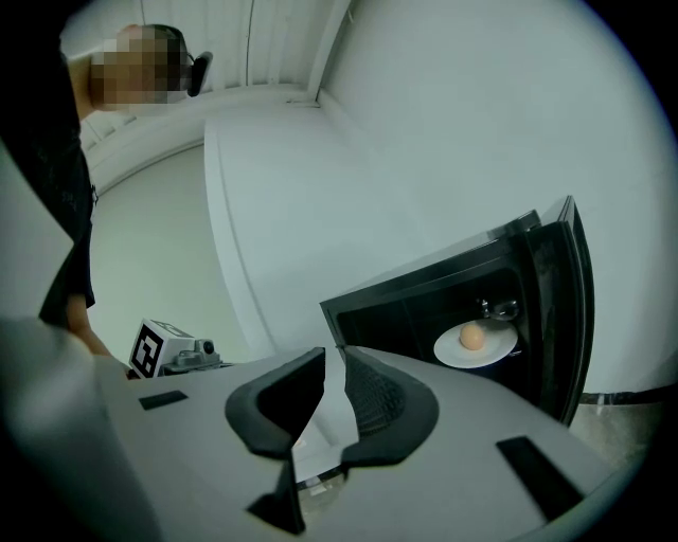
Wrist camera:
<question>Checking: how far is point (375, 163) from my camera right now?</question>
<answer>943mm.</answer>
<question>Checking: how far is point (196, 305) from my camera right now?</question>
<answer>608mm.</answer>
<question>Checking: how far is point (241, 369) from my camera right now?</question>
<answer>60mm.</answer>
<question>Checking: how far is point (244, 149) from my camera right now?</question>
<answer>797mm.</answer>
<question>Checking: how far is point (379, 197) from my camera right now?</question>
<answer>1011mm.</answer>
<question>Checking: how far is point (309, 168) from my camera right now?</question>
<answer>901mm.</answer>
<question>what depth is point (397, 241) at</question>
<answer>982mm.</answer>
